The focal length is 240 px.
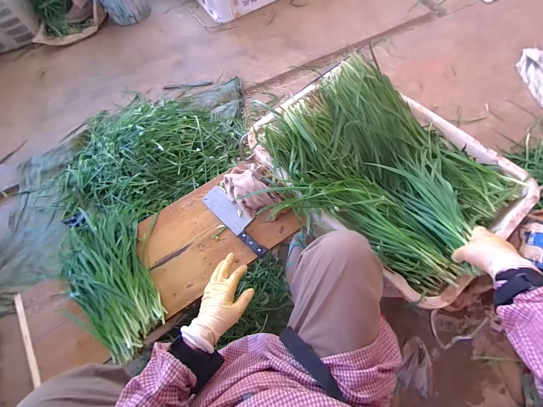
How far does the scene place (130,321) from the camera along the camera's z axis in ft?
1.891

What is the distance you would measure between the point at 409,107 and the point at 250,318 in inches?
31.11

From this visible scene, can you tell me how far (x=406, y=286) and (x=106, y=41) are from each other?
74.76 inches

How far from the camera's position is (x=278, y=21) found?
148.0cm

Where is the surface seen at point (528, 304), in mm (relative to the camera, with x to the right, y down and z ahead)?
(356, 140, 335)

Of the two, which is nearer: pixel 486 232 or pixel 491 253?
pixel 491 253

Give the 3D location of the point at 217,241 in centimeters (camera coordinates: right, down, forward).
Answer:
(-15.8, 11.1, 70.5)

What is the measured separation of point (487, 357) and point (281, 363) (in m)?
0.765

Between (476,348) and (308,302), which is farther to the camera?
(476,348)

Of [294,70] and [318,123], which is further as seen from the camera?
[294,70]

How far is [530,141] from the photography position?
3.375ft

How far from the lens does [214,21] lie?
4.815 feet

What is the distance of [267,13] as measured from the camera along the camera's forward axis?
4.992 feet

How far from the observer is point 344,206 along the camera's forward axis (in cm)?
60.3

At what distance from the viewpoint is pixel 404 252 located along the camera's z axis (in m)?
0.547

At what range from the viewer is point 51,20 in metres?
1.411

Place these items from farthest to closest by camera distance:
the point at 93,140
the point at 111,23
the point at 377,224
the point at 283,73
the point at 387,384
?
the point at 111,23, the point at 283,73, the point at 93,140, the point at 377,224, the point at 387,384

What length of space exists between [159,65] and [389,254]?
145.7cm

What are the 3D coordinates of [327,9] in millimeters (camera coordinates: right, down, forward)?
(343, -1187, 1481)

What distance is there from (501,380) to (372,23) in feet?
5.683

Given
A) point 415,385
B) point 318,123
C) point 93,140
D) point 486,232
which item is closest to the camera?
point 486,232

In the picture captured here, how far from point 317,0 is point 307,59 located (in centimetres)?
55.0

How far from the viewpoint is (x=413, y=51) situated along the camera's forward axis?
130.5 centimetres
